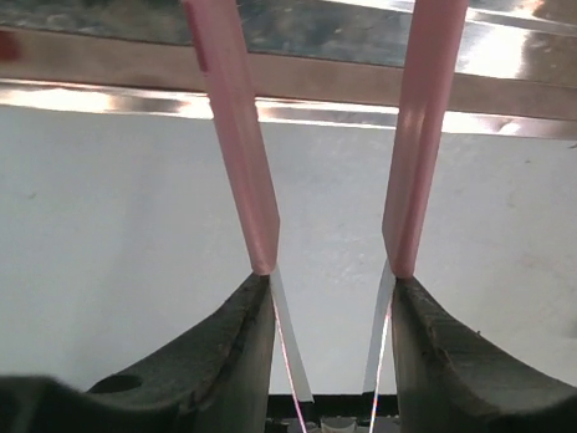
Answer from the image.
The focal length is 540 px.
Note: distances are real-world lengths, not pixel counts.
* **est. distance point 572,61 to point 93,187:** 7.6 inches.
* **farther item, point 489,49 vs point 347,159:** Point 347,159.
* **point 563,337–point 489,49 distance:** 11.8 inches.
